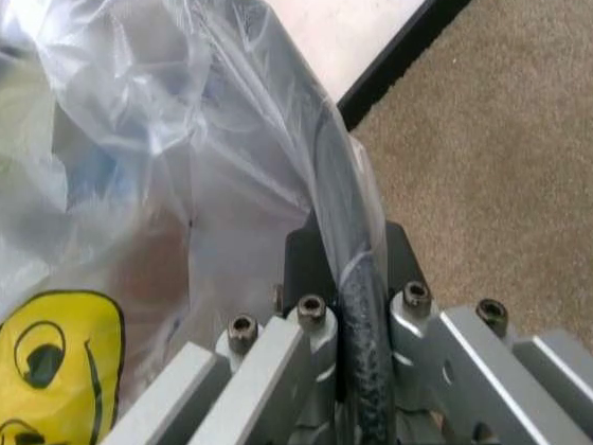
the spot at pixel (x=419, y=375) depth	8.9 cm
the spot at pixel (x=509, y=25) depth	41.8 cm
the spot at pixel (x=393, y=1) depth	42.5 cm
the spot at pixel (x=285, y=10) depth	37.8 cm
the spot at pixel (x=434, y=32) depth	46.5 cm
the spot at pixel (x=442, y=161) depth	42.7 cm
